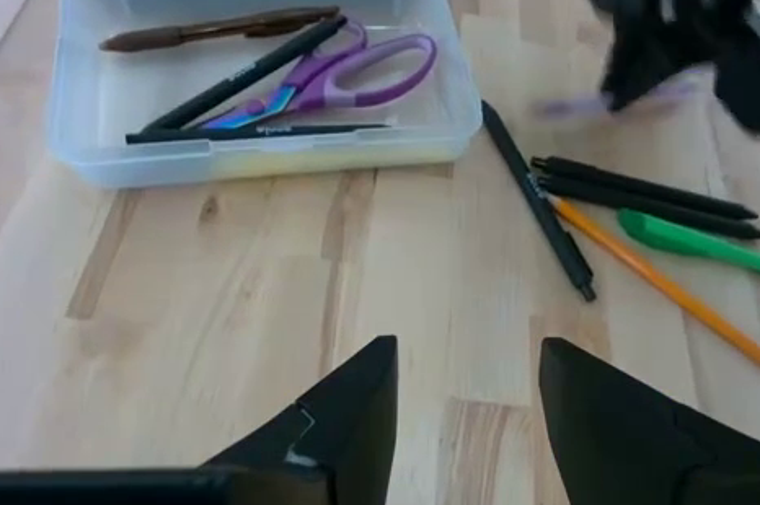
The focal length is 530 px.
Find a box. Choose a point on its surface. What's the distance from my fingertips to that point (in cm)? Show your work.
Where the fingertips would meet: at (470, 360), depth ≈ 11.0 cm
Box: at (114, 90), depth ≈ 29.4 cm
Ahead = object depth - fingertip depth = 29.4 - 11.0 = 18.4 cm
Right of the fingertips ≈ -18.2 cm
Down from the fingertips ≈ -11.9 cm
Distance = √(ahead² + right² + down²) = √(18.4² + (-18.2)² + (-11.9)²) = 28.5 cm
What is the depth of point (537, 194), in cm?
30.0
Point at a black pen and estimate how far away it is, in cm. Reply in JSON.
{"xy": [313, 36], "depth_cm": 31.5}
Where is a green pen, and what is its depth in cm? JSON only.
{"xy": [662, 235], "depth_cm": 29.5}
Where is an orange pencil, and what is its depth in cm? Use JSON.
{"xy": [690, 303], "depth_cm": 28.1}
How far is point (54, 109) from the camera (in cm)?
24.6
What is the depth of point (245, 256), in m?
0.261
